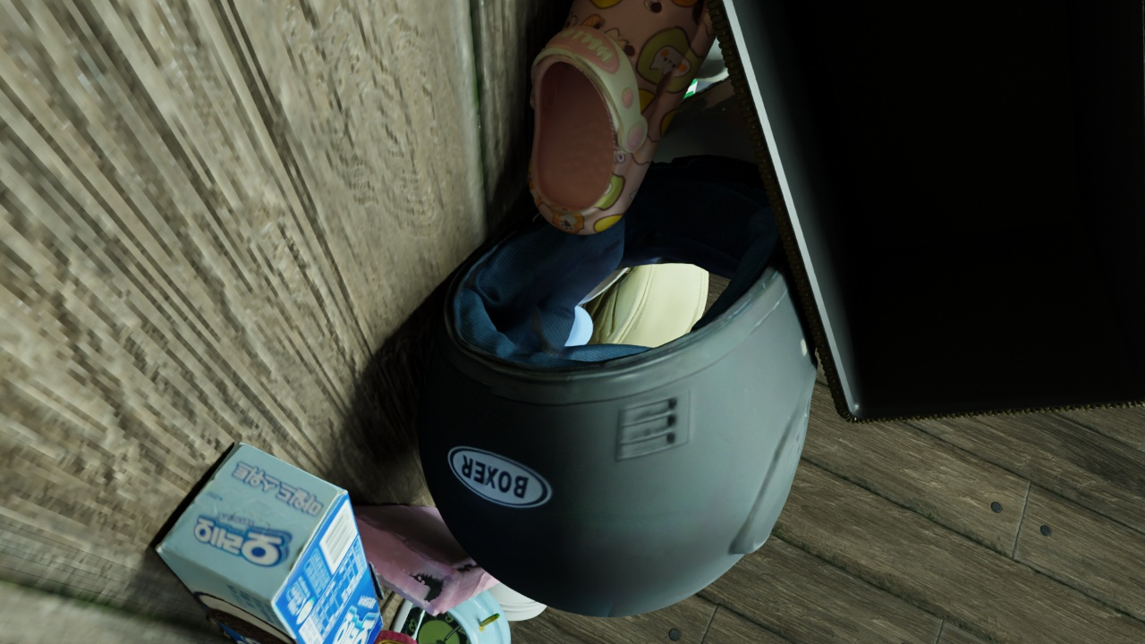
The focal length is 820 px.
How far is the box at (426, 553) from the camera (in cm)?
60.2
